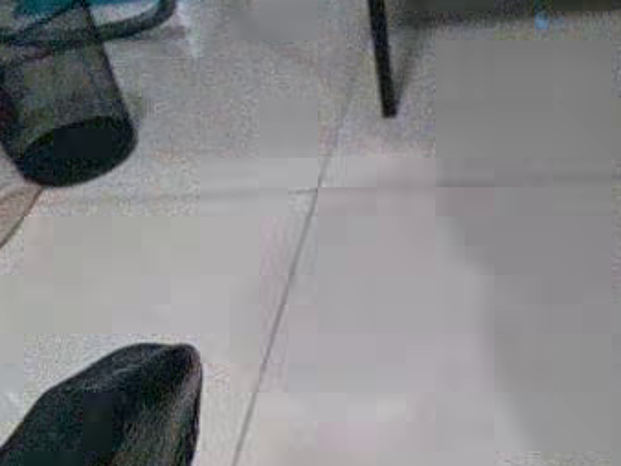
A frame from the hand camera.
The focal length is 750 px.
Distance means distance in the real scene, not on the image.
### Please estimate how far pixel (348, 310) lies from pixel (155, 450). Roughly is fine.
0.81 m.

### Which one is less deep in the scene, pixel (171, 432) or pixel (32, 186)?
Pixel (171, 432).

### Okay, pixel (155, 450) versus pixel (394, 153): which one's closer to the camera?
Pixel (155, 450).

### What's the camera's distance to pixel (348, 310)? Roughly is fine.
0.89 m.

